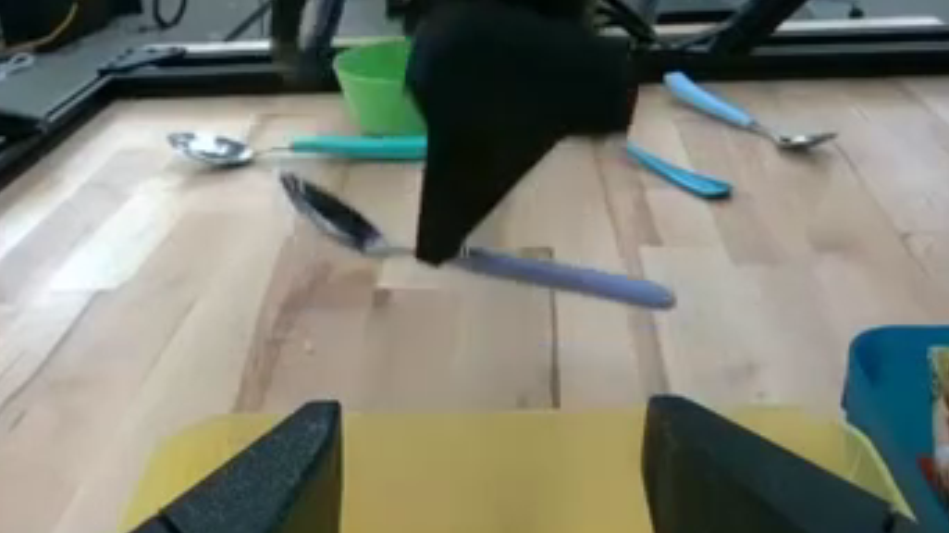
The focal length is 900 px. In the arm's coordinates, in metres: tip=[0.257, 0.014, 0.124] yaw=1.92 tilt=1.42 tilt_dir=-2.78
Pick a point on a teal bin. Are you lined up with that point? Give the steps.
Teal bin: at (894, 370)
Where the gripper would land if lowered straight down: below the image
Gap right in the image ≈ 0.125 m
Gap up in the image ≈ 0.130 m
Image right, in the arm's axes = (cos(yaw), sin(yaw)) = (cos(1.92), sin(1.92)) = (-0.342, 0.940)
Image up, in the arm's axes = (-sin(yaw), cos(yaw)) = (-0.940, -0.342)
Move = gap right * image right + gap up * image up = 0.125 * (-0.342, 0.940) + 0.130 * (-0.940, -0.342) = (-0.165, 0.073) m
Target = tip + move = (0.257, 0.014) + (-0.165, 0.073) = (0.092, 0.087) m
Distance to move = sqrt((-0.165)^2 + 0.073^2) = 0.180 m
Lined up (within 0.02 m)? 0.180 >= 0.02, so no
